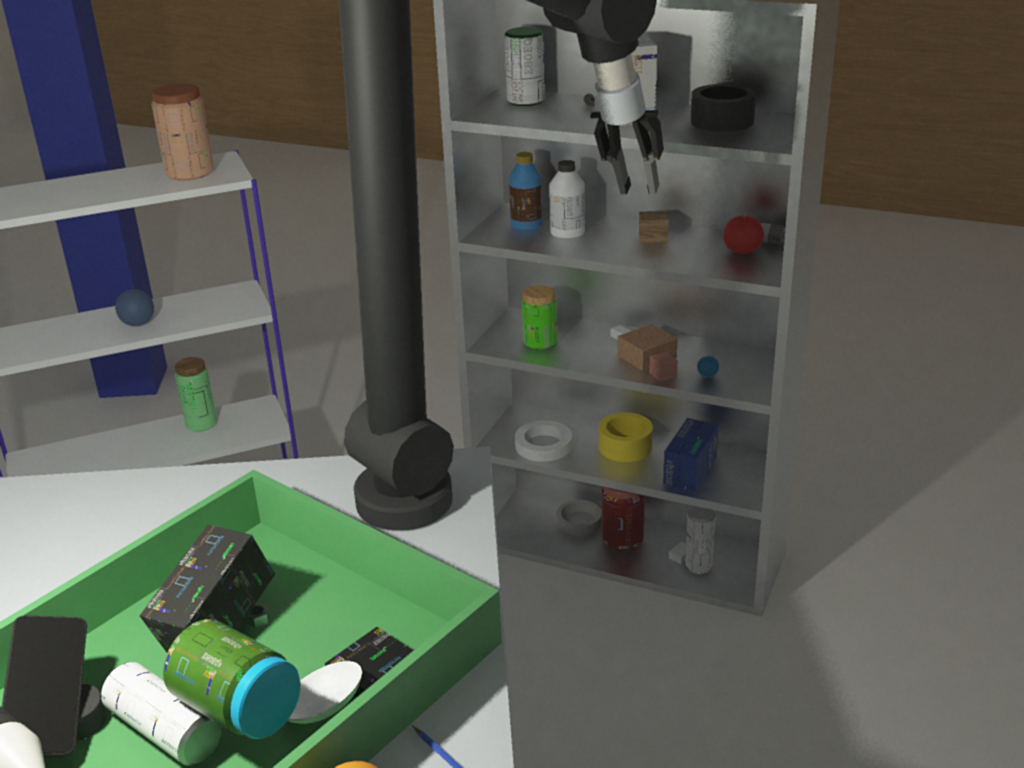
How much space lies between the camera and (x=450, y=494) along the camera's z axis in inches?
60.37

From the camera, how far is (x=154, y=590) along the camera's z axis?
4.640ft

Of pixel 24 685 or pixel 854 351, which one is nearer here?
pixel 24 685

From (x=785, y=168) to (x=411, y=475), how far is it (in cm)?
94.3

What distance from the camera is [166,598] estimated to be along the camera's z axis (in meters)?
1.280

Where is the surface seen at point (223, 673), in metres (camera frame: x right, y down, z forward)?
(-0.271, 0.272, 1.116)

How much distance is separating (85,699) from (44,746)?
2.68 inches

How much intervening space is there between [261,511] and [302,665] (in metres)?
0.275

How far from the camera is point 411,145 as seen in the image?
131.0cm

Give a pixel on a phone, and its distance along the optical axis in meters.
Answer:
(46, 679), 1.206 meters

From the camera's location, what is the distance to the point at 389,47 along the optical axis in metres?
1.241

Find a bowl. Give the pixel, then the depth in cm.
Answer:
(326, 692), 124.0 cm

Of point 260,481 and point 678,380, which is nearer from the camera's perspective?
point 260,481

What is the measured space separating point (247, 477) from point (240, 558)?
196mm

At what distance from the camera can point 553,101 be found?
6.832 ft

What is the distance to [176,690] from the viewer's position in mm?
1153

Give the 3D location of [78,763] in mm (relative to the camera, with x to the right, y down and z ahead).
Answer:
(-433, 379, 1186)

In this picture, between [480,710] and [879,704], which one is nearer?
[480,710]

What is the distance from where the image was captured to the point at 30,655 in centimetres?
121.6
